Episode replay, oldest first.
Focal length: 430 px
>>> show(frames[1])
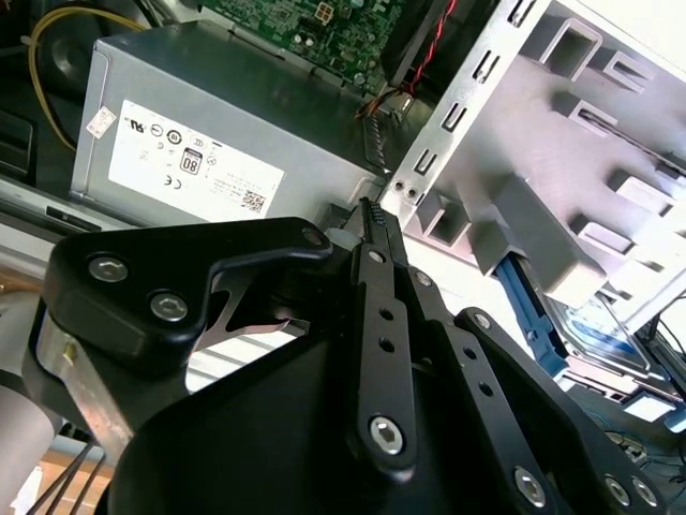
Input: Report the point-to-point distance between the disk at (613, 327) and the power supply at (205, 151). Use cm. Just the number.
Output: 32.0
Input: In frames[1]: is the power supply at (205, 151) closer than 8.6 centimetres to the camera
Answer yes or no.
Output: no
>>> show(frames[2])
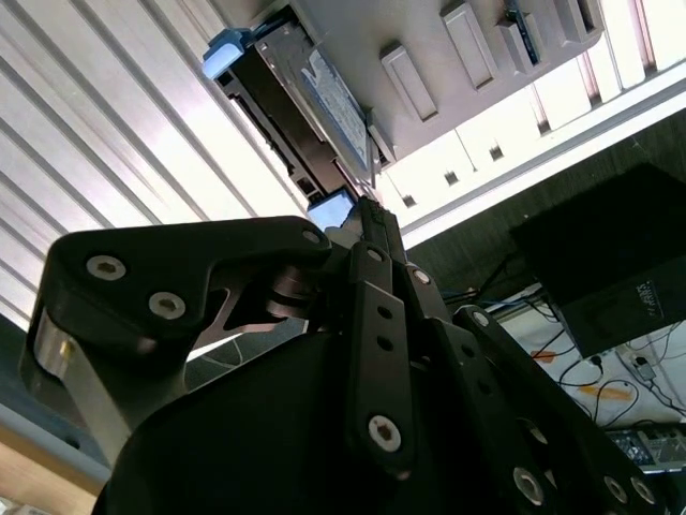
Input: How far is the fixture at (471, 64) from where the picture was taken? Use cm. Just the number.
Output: 28.9
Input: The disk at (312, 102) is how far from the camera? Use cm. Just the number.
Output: 18.7
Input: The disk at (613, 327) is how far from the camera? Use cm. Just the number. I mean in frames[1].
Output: 32.5
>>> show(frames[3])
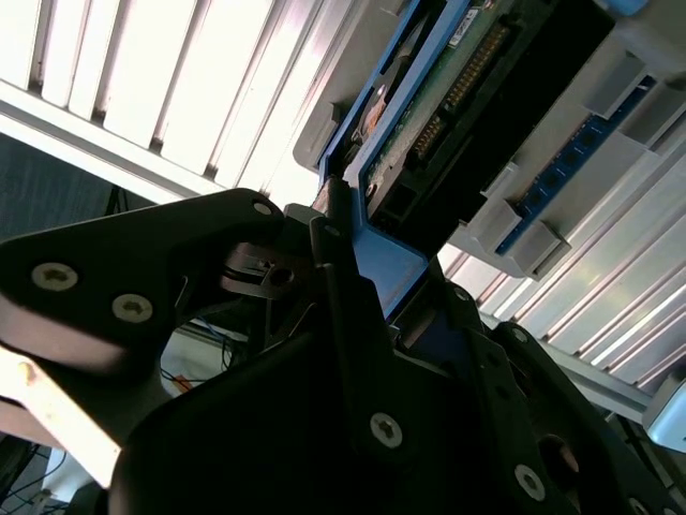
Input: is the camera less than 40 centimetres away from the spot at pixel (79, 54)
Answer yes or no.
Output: yes
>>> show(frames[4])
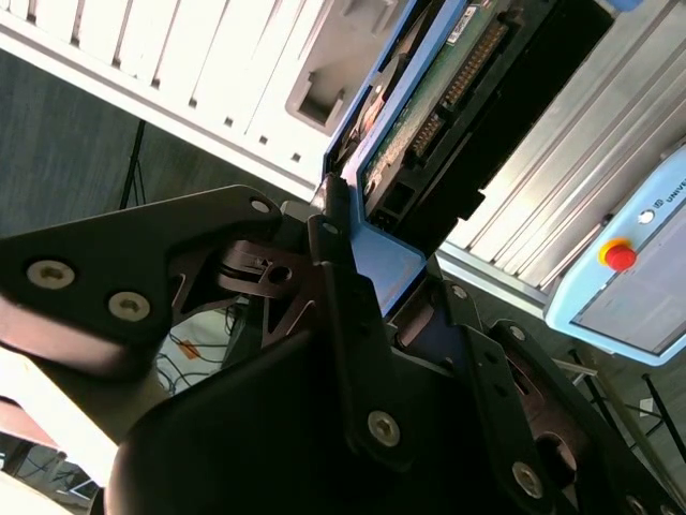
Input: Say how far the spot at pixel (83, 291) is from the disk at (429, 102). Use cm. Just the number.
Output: 10.0
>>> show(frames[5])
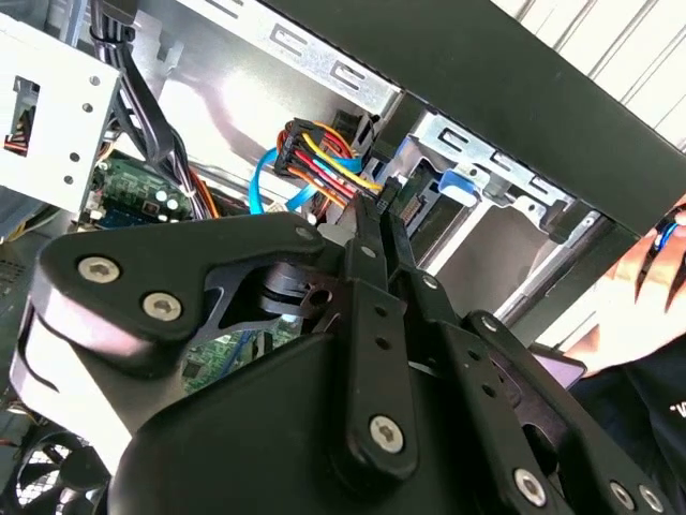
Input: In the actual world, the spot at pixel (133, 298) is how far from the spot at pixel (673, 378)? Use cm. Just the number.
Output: 61.8
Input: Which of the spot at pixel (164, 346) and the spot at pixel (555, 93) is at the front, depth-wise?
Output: spot at pixel (164, 346)
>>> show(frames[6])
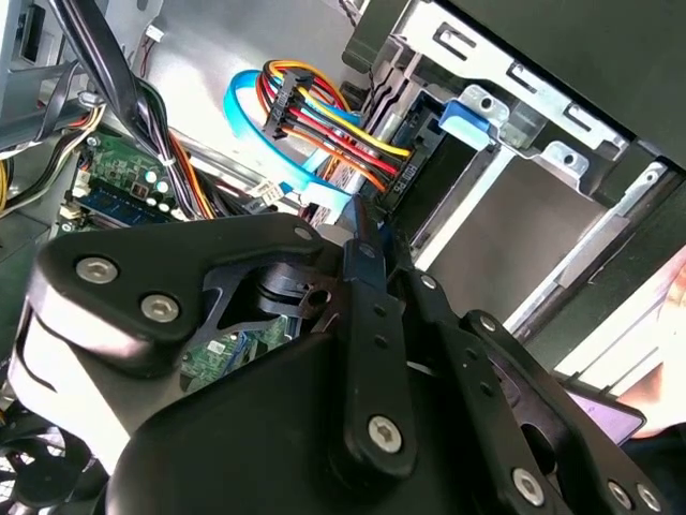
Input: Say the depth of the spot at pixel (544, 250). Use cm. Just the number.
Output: 19.2
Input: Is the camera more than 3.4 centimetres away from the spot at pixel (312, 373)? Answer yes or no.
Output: yes
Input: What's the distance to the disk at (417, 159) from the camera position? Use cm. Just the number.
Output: 14.6
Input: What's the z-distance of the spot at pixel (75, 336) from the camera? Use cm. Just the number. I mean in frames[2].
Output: 7.2
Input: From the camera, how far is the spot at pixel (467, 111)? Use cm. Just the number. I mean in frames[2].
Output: 31.2
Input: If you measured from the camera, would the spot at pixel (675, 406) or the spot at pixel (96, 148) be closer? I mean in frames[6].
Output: spot at pixel (96, 148)
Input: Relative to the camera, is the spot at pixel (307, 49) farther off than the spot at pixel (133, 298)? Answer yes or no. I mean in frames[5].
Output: yes
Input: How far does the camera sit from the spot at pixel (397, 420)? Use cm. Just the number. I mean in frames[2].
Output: 6.8
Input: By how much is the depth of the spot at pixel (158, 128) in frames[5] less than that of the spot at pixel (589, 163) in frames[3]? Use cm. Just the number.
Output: 9.3
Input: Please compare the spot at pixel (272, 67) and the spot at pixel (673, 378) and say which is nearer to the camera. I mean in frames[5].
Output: spot at pixel (272, 67)
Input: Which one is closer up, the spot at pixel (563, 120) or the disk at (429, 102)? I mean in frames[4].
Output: disk at (429, 102)
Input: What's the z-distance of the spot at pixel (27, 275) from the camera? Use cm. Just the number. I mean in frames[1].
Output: 43.6
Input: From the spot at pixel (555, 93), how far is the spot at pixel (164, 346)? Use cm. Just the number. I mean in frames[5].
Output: 15.1
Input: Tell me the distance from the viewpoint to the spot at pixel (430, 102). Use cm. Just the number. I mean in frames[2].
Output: 30.2
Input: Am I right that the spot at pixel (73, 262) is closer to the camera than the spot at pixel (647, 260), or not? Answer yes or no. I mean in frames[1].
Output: yes
